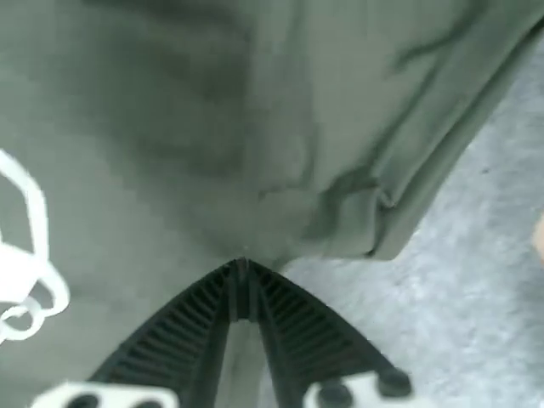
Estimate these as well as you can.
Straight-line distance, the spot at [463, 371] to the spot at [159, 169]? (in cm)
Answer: Between the spot at [463, 371] and the spot at [159, 169], the distance is 17.1 cm.
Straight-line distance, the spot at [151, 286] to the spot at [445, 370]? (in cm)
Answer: Between the spot at [151, 286] and the spot at [445, 370], the distance is 14.5 cm.
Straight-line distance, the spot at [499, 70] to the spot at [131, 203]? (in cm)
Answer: Between the spot at [499, 70] and the spot at [131, 203], the distance is 14.6 cm.
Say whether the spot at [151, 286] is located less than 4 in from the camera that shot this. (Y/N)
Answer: N
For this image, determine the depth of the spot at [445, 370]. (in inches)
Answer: The spot at [445, 370] appears at a camera distance of 7.4 in.
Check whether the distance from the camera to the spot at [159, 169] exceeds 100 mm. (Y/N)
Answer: Y
